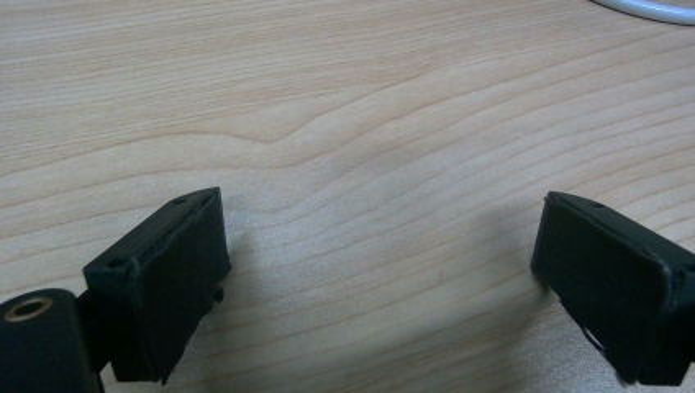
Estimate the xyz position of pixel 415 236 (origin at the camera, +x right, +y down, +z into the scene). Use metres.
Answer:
(0.022, 0.013, 0.114)

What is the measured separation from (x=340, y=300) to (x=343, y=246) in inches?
0.65

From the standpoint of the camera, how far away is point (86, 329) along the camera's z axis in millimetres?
59

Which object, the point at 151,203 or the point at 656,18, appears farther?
the point at 656,18

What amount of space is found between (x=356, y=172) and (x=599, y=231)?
2.81 inches

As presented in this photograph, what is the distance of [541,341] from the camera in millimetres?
102

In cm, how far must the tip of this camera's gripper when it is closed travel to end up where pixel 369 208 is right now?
0.6

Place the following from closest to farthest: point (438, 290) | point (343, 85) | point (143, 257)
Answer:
point (143, 257) → point (438, 290) → point (343, 85)

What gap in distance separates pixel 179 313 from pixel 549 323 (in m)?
0.100

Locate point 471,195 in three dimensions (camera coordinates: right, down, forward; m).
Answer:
(0.042, 0.000, 0.120)

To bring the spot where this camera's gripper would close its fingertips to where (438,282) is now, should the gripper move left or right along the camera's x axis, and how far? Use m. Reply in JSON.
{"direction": "right", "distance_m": 0.018}

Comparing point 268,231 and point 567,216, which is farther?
point 268,231

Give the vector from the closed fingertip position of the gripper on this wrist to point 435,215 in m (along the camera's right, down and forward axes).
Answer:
(0.019, -0.001, 0.003)

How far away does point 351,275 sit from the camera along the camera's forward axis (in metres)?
0.108

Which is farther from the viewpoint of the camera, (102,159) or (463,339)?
(102,159)

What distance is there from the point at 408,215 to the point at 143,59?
12.1 cm

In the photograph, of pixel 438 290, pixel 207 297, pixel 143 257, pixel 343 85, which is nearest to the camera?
pixel 143 257

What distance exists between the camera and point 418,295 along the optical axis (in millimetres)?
106

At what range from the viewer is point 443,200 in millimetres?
119

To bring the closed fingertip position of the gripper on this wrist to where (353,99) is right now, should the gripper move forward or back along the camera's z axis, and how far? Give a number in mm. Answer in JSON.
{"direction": "forward", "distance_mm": 22}

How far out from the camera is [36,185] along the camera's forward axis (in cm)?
11.8

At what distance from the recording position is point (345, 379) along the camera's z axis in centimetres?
9.7

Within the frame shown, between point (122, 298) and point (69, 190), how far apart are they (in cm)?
8.1

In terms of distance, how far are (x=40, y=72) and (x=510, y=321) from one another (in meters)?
0.190

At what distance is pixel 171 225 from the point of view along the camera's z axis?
0.243 ft

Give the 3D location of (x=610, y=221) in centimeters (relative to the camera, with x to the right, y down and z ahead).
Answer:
(5.5, 0.5, 7.4)

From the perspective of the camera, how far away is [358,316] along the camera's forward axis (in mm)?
103
